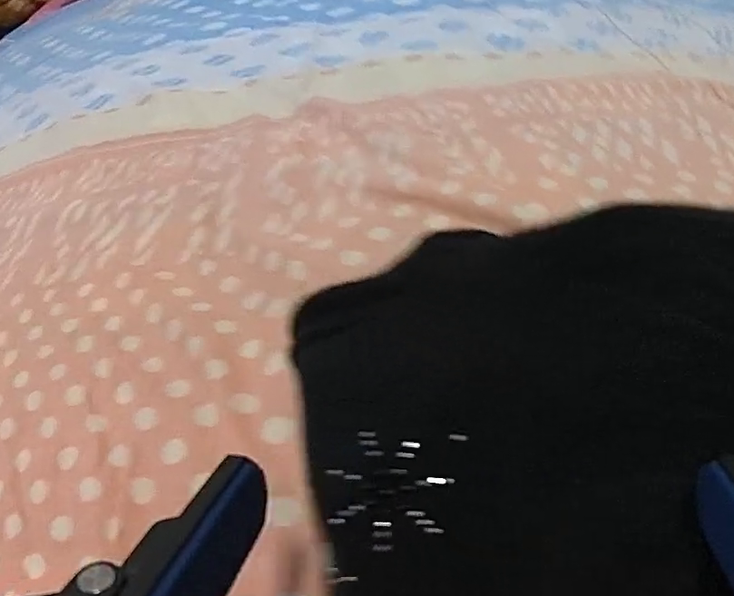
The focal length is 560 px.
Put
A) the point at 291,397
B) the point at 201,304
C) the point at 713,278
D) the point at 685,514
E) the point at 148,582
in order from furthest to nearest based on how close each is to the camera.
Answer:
the point at 201,304 → the point at 291,397 → the point at 713,278 → the point at 685,514 → the point at 148,582

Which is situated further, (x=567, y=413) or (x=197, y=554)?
(x=567, y=413)

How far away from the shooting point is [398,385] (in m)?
0.162

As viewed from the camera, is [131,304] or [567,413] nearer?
[567,413]

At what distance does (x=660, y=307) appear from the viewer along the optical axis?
156mm

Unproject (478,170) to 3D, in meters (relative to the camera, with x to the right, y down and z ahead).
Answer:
(0.057, -0.067, 0.282)

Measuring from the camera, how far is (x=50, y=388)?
21.2 cm

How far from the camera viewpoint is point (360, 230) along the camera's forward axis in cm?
25.8

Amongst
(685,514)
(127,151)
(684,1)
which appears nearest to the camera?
(685,514)

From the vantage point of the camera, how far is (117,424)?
19.5 centimetres

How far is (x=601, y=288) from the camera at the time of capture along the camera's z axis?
0.552 ft

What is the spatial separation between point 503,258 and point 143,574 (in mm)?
153

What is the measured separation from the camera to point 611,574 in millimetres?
106

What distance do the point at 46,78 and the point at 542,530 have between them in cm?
72.7

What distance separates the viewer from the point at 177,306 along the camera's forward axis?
23.7cm

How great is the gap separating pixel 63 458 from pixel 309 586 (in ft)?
0.359

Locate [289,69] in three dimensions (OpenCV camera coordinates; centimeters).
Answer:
(-6.9, -18.7, 43.3)

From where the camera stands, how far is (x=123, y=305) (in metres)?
0.245

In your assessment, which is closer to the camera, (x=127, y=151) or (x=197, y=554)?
(x=197, y=554)

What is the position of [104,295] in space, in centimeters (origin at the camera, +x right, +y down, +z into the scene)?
(-12.9, -0.2, 25.2)

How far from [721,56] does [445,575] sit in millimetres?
529

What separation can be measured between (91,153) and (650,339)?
1.275ft

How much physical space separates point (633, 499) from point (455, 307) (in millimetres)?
85
